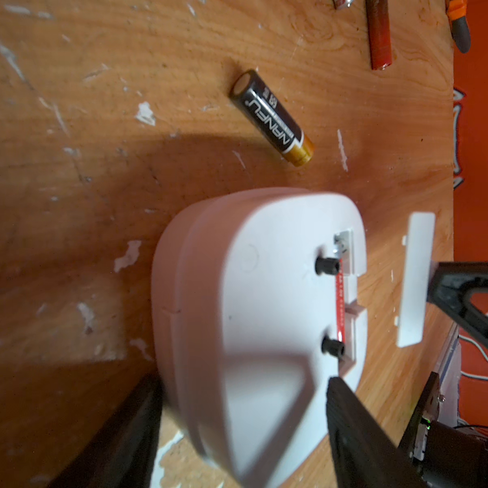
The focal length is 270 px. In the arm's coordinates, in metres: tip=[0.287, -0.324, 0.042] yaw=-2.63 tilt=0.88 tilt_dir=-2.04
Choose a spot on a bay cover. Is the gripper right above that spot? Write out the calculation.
Bay cover: pixel (416, 279)
Where the gripper would land: (245, 390)
Offset right in the image ≈ 0.087 m
Offset up in the image ≈ 0.029 m
Image right, in the arm's axes = (cos(yaw), sin(yaw)) = (cos(-2.63), sin(-2.63)) = (-0.872, -0.490)
Image up, in the arm's axes = (-sin(yaw), cos(yaw)) = (0.490, -0.872)
Move = offset right * image right + offset up * image up = 0.087 * (-0.872, -0.490) + 0.029 * (0.490, -0.872) = (-0.062, -0.068) m
Goal = tip + move = (0.287, -0.324) + (-0.062, -0.068) = (0.225, -0.392) m
Length of the move = sqrt((-0.062)^2 + (-0.068)^2) = 0.092 m
Lined up (within 0.02 m)? 0.092 >= 0.02, so no
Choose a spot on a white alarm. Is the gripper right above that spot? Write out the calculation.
White alarm: pixel (251, 296)
Where the gripper would land: (245, 390)
Offset right in the image ≈ -0.010 m (measured parallel to the ground, though from here the point appears right of the landing spot)
Offset up in the image ≈ 0.035 m
Image right, in the arm's axes = (cos(yaw), sin(yaw)) = (cos(-2.63), sin(-2.63)) = (-0.872, -0.490)
Image up, in the arm's axes = (-sin(yaw), cos(yaw)) = (0.490, -0.872)
Move = offset right * image right + offset up * image up = -0.010 * (-0.872, -0.490) + 0.035 * (0.490, -0.872) = (0.026, -0.026) m
Goal = tip + move = (0.287, -0.324) + (0.026, -0.026) = (0.313, -0.350) m
Length of the move = sqrt(0.026^2 + (-0.026)^2) = 0.037 m
Lined up (within 0.02 m)? 0.037 >= 0.02, so no
